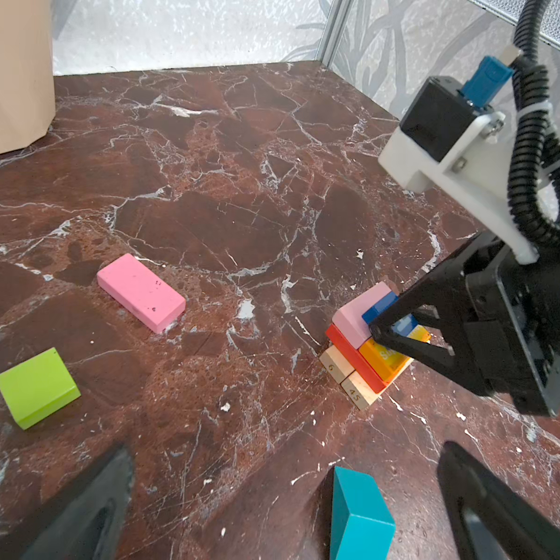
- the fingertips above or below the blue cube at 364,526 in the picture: above
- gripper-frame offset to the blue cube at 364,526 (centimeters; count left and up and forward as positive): (-4.6, -11.0, +3.9)
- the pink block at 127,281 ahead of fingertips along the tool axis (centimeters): 14.9
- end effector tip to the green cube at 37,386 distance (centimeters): 16.6
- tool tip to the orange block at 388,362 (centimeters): 15.4
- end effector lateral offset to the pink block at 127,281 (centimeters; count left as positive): +11.6
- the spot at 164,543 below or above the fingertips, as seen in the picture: below
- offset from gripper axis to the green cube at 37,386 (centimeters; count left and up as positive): (+14.1, -4.4)
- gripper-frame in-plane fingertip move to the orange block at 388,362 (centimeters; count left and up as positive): (-7.7, -6.5)
